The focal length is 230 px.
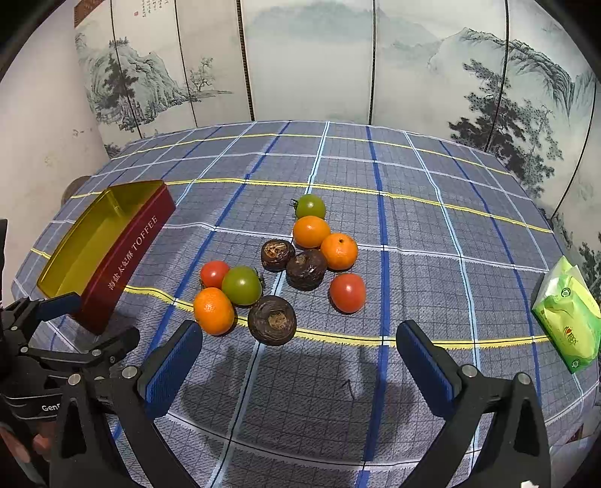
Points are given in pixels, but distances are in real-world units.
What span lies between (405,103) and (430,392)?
3.090 feet

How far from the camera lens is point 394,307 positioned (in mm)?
200

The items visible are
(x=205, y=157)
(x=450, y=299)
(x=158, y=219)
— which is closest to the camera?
(x=450, y=299)

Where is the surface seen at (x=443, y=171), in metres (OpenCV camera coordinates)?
(0.289, -0.167, 0.373)

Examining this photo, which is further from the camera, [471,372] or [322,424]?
[322,424]

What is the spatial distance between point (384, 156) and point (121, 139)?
180.5 cm

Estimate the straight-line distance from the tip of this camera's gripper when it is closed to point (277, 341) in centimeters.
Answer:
5.7

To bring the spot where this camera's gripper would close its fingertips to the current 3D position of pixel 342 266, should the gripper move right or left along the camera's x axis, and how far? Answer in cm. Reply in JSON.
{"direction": "right", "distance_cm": 4.1}

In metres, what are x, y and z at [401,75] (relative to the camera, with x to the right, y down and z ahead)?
(0.377, -0.658, 0.589)

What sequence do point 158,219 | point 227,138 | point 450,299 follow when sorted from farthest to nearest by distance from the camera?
point 227,138
point 158,219
point 450,299

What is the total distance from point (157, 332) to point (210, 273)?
0.085 m

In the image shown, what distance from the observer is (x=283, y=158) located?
1.318 feet

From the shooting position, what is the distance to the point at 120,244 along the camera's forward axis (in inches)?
8.57

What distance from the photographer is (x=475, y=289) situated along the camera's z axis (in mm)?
204

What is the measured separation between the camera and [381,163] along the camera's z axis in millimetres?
382

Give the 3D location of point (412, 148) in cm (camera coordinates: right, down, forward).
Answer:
(25.9, -24.1, 43.7)

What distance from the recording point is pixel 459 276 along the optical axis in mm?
218

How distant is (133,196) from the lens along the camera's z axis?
324mm

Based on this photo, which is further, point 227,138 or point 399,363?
point 227,138

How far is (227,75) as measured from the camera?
766 millimetres

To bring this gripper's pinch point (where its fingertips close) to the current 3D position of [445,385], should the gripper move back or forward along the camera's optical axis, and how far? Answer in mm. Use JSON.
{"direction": "back", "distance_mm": 73}

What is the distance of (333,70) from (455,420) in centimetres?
97.2

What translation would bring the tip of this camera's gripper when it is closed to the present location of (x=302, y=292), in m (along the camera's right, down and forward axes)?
(0.003, -0.001, 0.090)

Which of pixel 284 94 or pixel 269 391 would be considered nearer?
pixel 269 391

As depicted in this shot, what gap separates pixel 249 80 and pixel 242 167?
660 millimetres

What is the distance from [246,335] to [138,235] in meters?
0.198

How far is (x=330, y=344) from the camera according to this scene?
0.185 meters
